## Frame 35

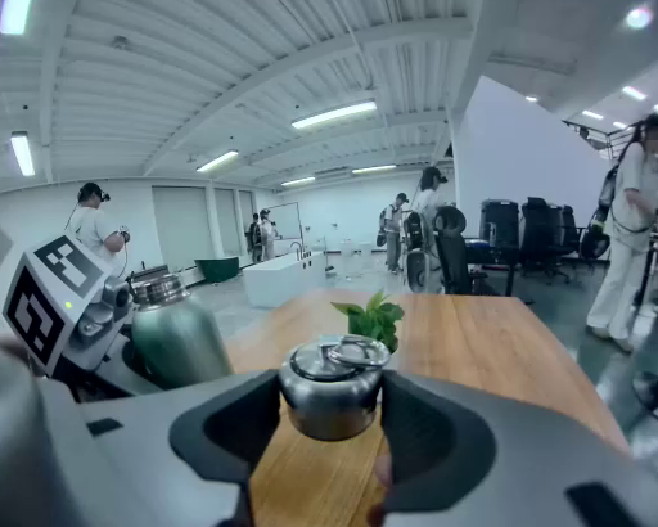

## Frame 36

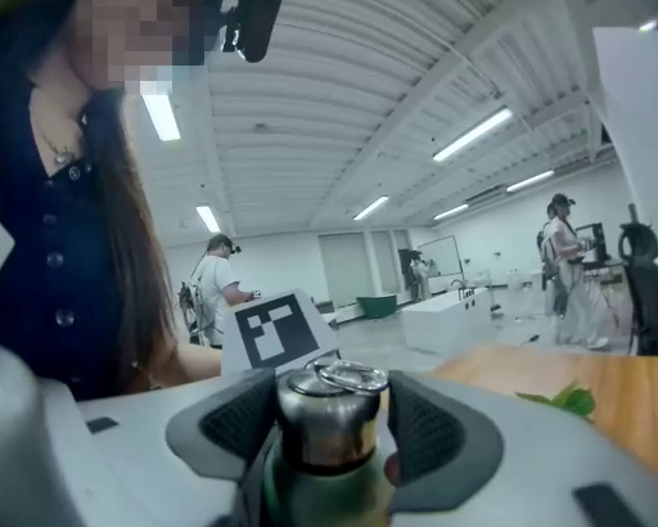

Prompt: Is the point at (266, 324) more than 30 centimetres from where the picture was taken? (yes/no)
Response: No

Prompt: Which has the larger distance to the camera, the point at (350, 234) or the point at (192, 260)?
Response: The point at (350, 234)

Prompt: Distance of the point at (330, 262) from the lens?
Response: ~470.1 centimetres

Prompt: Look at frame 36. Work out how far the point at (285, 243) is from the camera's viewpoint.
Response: ~449.5 centimetres

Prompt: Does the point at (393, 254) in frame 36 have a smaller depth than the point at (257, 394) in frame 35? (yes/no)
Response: No

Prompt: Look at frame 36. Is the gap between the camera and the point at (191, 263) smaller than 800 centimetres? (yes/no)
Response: Yes

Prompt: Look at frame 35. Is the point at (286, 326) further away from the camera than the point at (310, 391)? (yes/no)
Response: Yes

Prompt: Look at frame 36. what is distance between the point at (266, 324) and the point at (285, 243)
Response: ~449.4 centimetres

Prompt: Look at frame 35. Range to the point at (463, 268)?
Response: ~96.9 centimetres

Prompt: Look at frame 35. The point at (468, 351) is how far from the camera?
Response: ~40.2 centimetres

